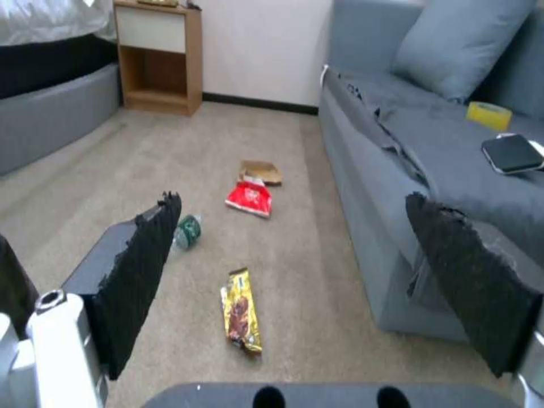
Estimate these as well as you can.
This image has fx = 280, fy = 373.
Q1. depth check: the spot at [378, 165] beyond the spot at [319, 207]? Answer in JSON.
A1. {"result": false}

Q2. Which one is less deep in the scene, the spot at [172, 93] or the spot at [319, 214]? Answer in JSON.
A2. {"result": "spot at [319, 214]"}

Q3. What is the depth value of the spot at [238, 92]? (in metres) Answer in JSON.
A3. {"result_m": 1.94}

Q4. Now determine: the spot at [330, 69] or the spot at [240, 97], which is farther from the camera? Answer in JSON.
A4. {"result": "spot at [240, 97]"}

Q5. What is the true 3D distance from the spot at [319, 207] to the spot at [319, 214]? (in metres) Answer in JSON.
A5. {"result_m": 0.04}

